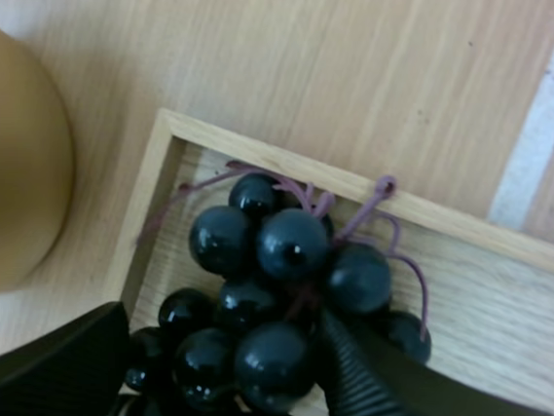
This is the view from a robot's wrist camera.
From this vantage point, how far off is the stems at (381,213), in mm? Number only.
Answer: 128
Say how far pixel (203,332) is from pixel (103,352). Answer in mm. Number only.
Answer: 27
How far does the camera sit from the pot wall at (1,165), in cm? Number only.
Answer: 10.6
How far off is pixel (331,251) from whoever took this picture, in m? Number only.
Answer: 0.111
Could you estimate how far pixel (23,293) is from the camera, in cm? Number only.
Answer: 17.1
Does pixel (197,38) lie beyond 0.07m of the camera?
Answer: yes
